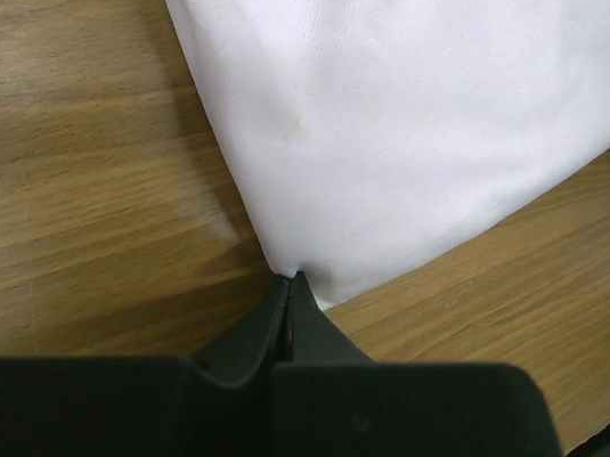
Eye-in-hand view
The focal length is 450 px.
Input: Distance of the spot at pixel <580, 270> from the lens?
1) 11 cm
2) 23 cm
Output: 2)
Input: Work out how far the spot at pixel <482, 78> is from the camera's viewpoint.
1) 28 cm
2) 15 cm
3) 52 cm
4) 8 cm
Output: 2)
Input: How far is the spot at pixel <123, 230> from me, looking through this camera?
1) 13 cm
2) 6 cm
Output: 1)
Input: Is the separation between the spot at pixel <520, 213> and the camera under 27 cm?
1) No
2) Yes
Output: 2)
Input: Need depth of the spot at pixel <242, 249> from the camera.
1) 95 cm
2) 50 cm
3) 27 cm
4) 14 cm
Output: 4)
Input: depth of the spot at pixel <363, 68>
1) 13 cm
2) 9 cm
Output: 1)
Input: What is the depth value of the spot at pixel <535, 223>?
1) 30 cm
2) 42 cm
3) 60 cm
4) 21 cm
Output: 4)
